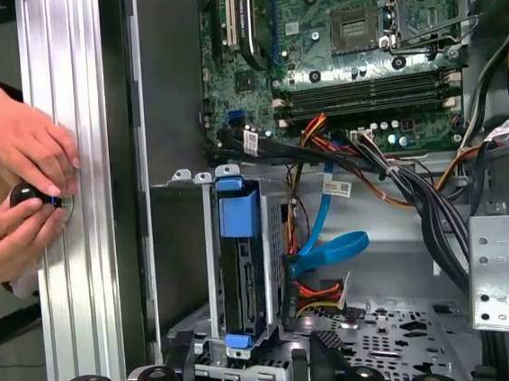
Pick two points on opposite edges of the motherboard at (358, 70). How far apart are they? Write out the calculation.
Real size ≈ 24.1 cm
Endpoints: (202, 70), (460, 70)
Size in the image = 460 - 202 = 258 px
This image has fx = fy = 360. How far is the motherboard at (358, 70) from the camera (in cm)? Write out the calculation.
Distance from the camera = focal length * real size / size in the image = 360 * 24.1 / 258 = 33.6 cm
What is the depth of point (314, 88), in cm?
34.3
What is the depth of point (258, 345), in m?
0.239
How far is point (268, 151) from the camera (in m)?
0.296
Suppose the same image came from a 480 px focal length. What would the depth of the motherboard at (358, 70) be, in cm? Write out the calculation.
Distance from the camera = focal length * real size / size in the image = 480 * 24.1 / 258 = 44.8 cm
